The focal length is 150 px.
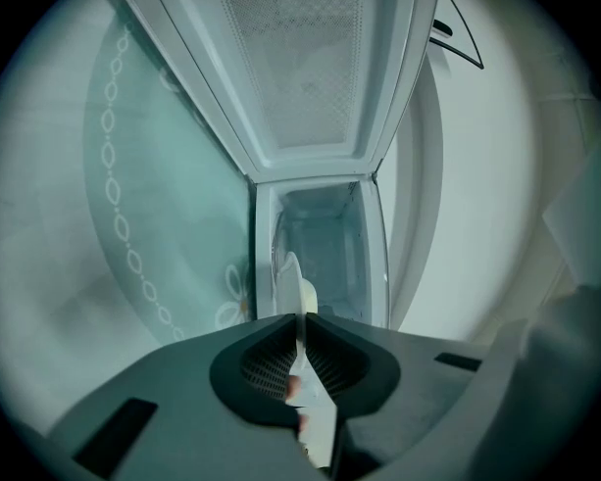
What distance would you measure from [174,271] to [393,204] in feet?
2.907

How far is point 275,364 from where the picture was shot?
0.237 feet

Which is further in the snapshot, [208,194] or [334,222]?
[334,222]

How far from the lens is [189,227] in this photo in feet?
0.459

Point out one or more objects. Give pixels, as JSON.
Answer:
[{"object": "dish", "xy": [290, 277]}]

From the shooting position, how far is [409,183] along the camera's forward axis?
0.658 m

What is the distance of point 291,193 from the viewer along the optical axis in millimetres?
319

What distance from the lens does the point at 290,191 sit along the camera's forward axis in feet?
1.010

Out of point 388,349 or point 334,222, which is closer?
point 388,349

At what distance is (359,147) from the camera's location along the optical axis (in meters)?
0.198

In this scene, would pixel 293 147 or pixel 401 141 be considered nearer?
pixel 293 147

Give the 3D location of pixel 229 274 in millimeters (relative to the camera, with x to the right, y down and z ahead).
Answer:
(-109, 53, 212)

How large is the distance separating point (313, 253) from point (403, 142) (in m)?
0.718

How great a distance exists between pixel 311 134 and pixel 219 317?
0.286 meters

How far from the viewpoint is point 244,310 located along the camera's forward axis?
241 millimetres

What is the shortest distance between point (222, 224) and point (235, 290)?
10.7cm

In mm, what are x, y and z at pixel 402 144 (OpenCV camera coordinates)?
(510, -485, 581)

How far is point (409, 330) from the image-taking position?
89.8 cm
